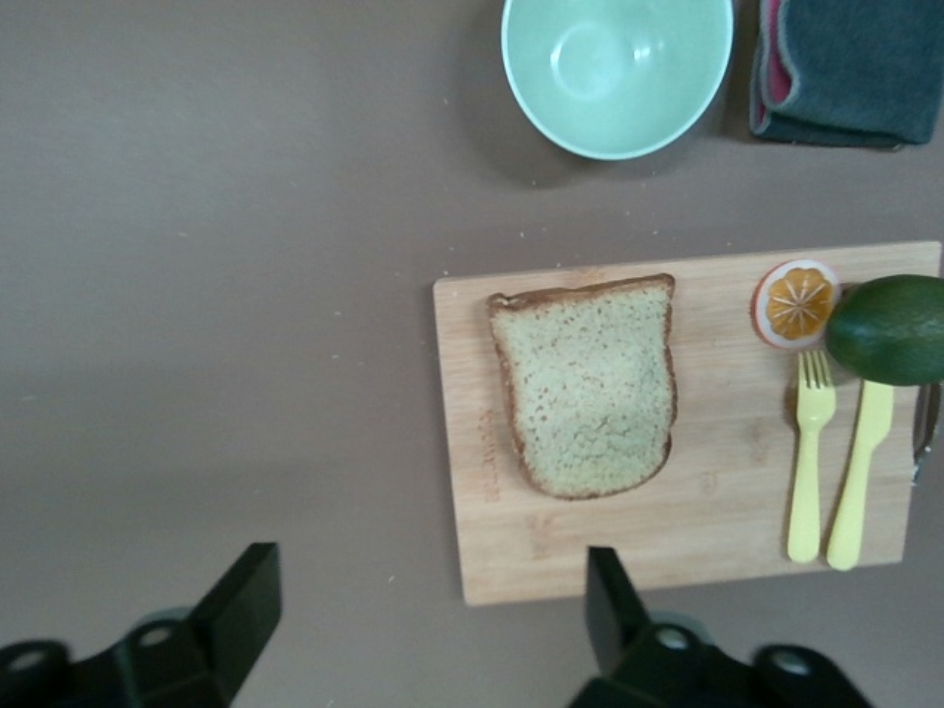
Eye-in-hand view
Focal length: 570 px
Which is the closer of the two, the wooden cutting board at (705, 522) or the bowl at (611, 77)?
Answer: The bowl
